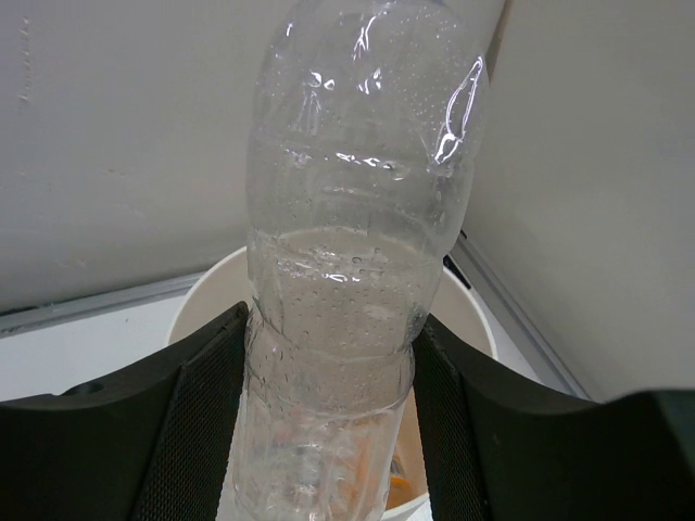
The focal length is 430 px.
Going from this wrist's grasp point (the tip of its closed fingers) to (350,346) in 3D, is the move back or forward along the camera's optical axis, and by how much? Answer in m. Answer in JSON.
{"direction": "back", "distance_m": 0.028}

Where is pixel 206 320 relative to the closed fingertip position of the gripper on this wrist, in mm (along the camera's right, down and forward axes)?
(-85, 18, 126)

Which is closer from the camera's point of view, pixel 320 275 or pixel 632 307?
pixel 320 275

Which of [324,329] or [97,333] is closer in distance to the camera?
[324,329]

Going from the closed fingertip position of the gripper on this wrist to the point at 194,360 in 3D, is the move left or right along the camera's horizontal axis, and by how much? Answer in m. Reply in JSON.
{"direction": "left", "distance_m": 0.028}

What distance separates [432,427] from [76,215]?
0.56 m

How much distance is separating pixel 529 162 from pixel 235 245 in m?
0.42

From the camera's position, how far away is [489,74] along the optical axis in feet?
1.77

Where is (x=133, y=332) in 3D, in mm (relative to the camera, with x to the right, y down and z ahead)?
(-267, 82, 526)

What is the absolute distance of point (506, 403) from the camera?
65mm

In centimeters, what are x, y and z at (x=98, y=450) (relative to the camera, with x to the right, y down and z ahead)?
(-3.5, 2.6, 5.9)

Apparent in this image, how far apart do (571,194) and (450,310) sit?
26.9cm

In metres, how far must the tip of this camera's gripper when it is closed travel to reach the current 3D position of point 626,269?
0.39

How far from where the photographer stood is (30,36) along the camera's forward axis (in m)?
0.37

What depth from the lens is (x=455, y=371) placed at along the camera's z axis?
0.287 ft

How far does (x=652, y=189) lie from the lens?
370 millimetres

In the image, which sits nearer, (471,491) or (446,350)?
(471,491)

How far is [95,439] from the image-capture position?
5.8 cm

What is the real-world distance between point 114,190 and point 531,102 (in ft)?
1.65

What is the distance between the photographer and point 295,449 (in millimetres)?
128

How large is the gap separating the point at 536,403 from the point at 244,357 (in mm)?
94

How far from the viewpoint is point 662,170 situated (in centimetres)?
35.8

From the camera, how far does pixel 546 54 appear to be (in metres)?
0.44

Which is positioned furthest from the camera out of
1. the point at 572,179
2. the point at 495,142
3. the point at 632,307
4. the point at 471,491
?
the point at 495,142

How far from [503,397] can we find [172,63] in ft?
1.54

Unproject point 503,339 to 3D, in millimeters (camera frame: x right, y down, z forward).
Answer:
(199, 92, 543)

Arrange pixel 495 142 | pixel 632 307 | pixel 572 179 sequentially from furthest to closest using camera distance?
pixel 495 142 > pixel 572 179 > pixel 632 307
